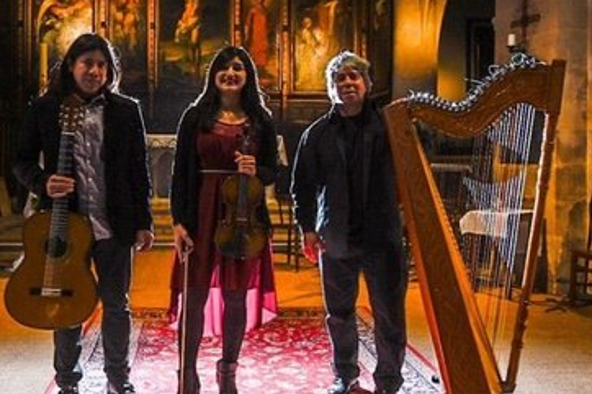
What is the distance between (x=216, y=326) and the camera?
334 centimetres

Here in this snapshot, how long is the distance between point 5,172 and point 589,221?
10.3 m

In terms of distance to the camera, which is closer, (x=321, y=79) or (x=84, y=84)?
(x=84, y=84)

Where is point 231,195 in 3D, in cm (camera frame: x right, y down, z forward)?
(-27, -1, 290)

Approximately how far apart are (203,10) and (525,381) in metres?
11.6

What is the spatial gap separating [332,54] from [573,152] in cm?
842

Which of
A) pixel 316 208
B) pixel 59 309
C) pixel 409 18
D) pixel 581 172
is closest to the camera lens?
pixel 59 309

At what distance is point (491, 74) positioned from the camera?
291 centimetres

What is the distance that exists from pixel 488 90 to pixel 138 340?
2.85 metres

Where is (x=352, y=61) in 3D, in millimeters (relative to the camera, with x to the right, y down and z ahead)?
(253, -617, 3155)

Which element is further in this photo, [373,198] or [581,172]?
[581,172]

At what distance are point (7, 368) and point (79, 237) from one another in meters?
1.43

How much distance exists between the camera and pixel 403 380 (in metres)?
3.57

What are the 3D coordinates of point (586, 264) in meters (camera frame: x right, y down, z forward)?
(2.37, 0.54, 6.00)

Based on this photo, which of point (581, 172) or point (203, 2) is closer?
point (581, 172)

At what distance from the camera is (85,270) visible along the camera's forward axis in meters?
2.86

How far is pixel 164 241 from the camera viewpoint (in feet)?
29.4

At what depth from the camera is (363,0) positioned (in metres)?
14.2

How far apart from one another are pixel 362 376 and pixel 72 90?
2192 millimetres

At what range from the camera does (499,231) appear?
136 inches

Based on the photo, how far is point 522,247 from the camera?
647 centimetres

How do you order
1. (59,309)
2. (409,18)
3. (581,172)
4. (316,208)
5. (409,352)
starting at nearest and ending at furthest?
(59,309) < (316,208) < (409,352) < (581,172) < (409,18)

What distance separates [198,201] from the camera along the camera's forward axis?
10.0 ft
